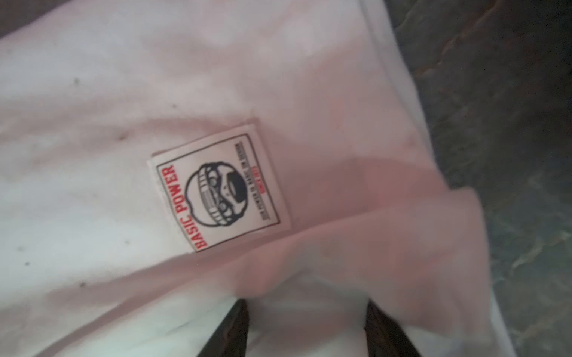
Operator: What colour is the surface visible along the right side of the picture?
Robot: It is dark grey, with some lighter brownish veins.
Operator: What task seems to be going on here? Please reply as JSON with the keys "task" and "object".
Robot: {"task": "grasping or handling fabric, perhaps to fold or move it", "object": "a piece of cloth"}
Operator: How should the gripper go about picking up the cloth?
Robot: Pinch a raised fold gently.
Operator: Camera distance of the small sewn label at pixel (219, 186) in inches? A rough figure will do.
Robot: 4 in, roughly.
